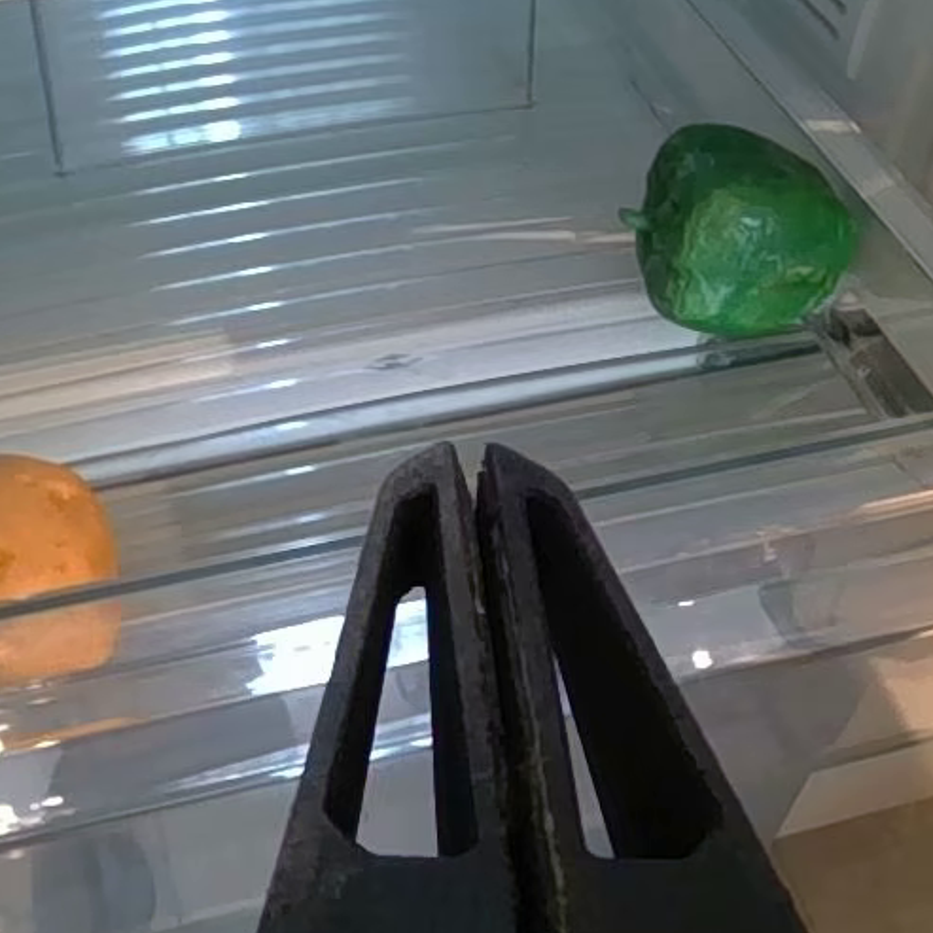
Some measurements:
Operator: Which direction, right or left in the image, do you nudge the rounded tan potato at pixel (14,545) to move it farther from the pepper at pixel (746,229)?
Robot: left
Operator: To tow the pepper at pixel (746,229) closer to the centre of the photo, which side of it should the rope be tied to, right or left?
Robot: left
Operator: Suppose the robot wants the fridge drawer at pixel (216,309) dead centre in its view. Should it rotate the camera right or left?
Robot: left
